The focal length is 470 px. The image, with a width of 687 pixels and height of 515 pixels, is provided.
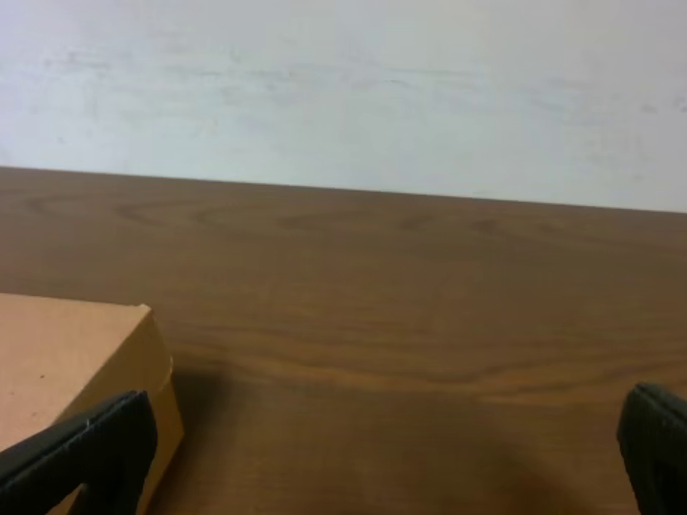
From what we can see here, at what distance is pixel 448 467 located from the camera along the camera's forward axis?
0.271 meters

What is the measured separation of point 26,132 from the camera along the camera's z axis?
24.72 inches

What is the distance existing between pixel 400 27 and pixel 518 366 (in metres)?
0.373

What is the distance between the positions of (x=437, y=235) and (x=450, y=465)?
28.8 cm

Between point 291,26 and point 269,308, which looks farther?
point 291,26

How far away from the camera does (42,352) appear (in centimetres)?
20.7

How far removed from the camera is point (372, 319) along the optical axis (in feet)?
1.273

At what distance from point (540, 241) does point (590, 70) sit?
20.1 centimetres

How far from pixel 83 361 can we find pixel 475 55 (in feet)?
1.569

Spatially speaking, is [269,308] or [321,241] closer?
[269,308]

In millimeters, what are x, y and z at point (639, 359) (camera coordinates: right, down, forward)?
(231, 80, 345)

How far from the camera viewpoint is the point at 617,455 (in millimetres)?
275

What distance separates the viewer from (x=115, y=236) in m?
0.500

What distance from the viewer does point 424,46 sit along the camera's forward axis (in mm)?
504

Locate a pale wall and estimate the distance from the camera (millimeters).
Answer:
[381,86], 530 millimeters

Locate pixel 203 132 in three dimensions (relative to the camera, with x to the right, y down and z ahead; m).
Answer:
(-0.171, -0.155, 0.588)

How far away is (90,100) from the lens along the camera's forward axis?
591 millimetres

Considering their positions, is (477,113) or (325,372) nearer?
(325,372)
